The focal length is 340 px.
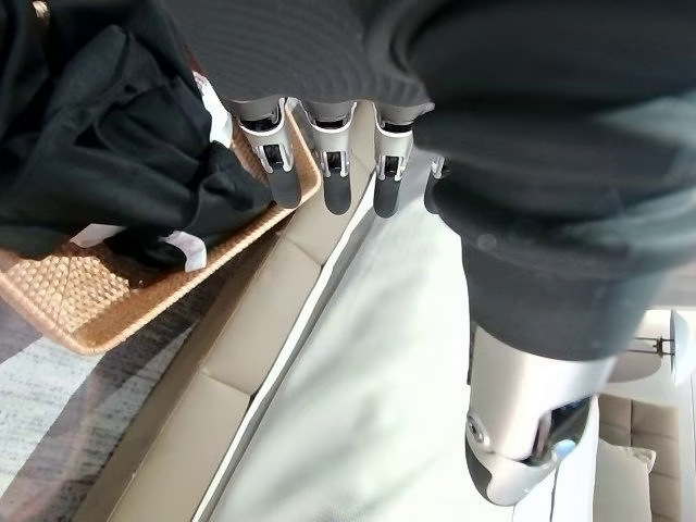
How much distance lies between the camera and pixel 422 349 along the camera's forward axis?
454 mm

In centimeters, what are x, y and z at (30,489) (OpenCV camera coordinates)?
(-43.6, 27.7, 44.3)

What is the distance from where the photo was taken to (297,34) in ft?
0.217

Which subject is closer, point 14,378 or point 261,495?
point 261,495

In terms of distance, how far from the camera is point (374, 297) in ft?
1.614

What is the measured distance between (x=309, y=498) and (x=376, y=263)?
313 millimetres

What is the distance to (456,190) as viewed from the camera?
0.204 ft

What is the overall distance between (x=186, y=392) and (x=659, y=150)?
18.18 inches

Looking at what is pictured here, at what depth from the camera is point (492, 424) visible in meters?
0.076

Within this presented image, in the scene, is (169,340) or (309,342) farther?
(169,340)

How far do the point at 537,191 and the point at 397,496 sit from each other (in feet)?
1.377

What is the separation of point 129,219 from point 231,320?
0.167m

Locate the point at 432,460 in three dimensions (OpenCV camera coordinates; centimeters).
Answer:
(8.9, 22.0, 41.9)

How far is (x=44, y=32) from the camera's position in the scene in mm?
300

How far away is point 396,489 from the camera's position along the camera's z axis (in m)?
0.386

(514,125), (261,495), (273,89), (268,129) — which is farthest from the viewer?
(261,495)

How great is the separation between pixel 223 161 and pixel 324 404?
308 millimetres

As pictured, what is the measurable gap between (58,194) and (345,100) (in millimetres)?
340

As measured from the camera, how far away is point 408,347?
1.477ft

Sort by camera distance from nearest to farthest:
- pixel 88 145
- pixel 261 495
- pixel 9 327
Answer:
pixel 88 145 < pixel 261 495 < pixel 9 327

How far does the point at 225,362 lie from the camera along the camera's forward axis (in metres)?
0.432

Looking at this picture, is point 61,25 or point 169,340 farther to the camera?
point 169,340

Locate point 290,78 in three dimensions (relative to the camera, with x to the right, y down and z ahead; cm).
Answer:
(-1.6, -4.7, 8.0)
